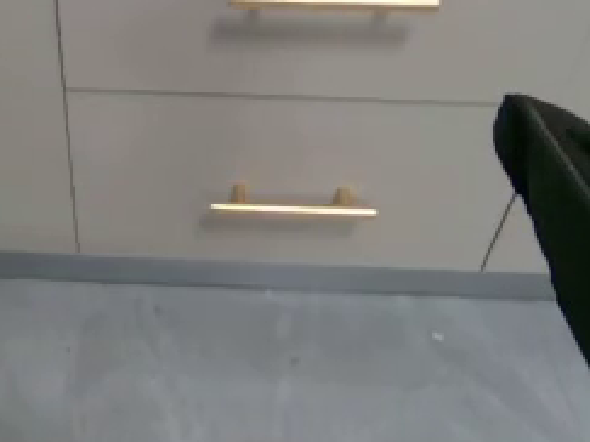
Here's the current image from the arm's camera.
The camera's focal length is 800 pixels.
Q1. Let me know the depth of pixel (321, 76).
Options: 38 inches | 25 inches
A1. 25 inches

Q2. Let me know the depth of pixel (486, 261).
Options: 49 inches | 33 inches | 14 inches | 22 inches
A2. 33 inches

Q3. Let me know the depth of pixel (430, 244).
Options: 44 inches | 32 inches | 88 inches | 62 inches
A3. 32 inches

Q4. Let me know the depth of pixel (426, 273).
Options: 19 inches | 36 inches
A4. 36 inches

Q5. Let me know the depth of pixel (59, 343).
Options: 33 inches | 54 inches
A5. 33 inches

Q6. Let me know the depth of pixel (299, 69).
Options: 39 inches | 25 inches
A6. 25 inches

